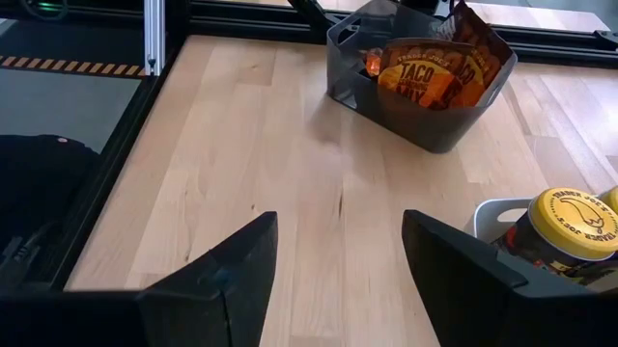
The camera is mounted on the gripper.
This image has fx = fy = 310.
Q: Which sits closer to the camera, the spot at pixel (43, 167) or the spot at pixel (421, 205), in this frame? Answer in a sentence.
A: The spot at pixel (43, 167) and the spot at pixel (421, 205) differ in depth, and the closer of them is the spot at pixel (421, 205).
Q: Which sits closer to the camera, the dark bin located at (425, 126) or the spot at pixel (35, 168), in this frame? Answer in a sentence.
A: The dark bin located at (425, 126) and the spot at pixel (35, 168) differ in depth, and the closer of them is the dark bin located at (425, 126).
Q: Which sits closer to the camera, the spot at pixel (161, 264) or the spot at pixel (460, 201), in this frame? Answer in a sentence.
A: The spot at pixel (161, 264) and the spot at pixel (460, 201) differ in depth, and the closer of them is the spot at pixel (161, 264).
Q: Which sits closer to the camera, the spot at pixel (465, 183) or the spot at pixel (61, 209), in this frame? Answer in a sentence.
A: The spot at pixel (465, 183) and the spot at pixel (61, 209) differ in depth, and the closer of them is the spot at pixel (61, 209).
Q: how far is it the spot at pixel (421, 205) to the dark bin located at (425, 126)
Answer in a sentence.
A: The distance separating the spot at pixel (421, 205) and the dark bin located at (425, 126) is roughly 91 mm.
